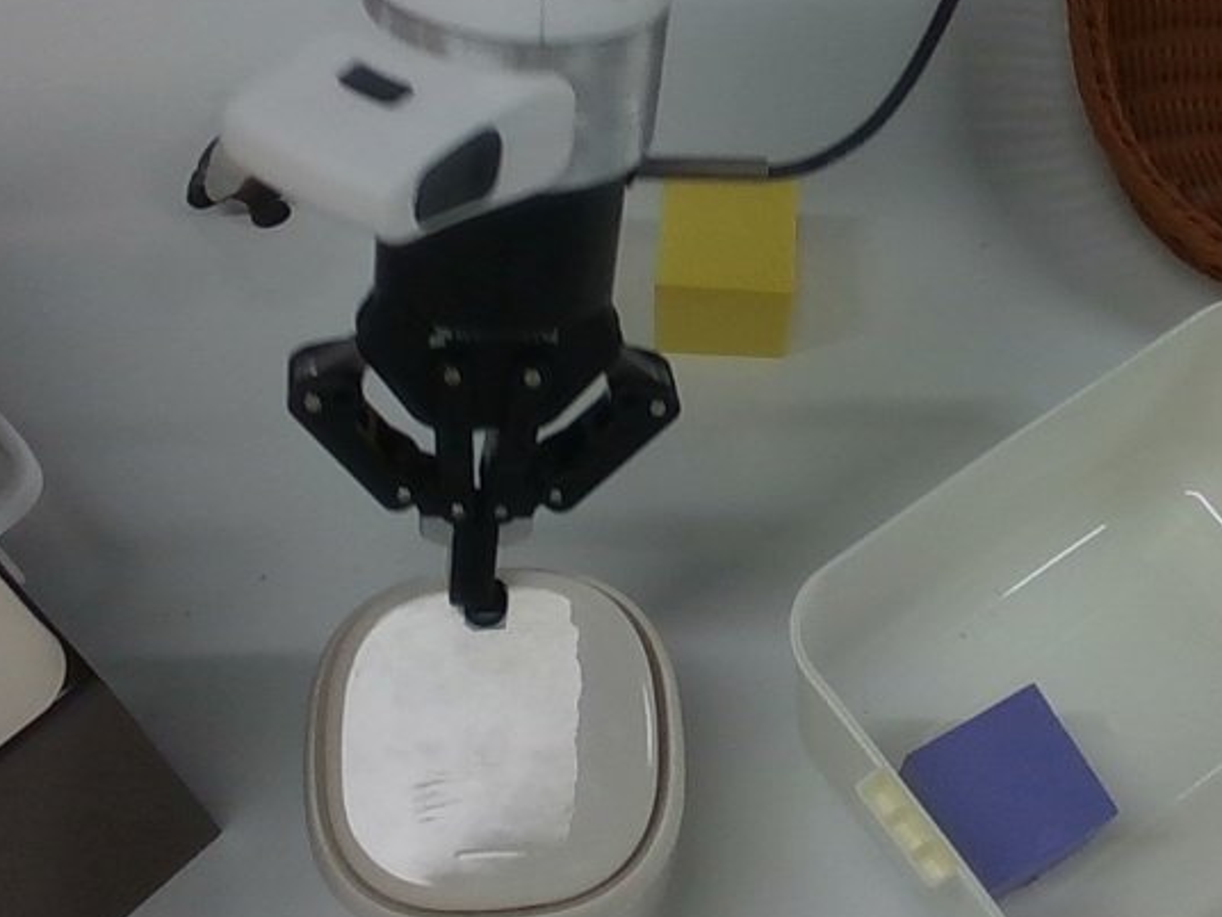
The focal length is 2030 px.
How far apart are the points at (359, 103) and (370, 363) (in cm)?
12.1
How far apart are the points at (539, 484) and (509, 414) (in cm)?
3.9
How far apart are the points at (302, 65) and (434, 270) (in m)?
0.08
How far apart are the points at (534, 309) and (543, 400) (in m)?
0.05
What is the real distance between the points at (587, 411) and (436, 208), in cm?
15.4
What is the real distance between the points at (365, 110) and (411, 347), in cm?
11.5
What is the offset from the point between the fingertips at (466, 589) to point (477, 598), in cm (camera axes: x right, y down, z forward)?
0.5, 0.2, -1.2
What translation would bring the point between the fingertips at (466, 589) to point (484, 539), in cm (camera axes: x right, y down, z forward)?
0.9, -1.9, -2.6
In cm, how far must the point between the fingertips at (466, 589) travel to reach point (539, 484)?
5.6
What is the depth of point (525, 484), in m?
0.67
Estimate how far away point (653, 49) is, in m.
0.57
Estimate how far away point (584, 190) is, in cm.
59.9
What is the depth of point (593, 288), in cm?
61.4
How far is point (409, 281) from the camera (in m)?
0.60
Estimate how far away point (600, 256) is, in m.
0.61
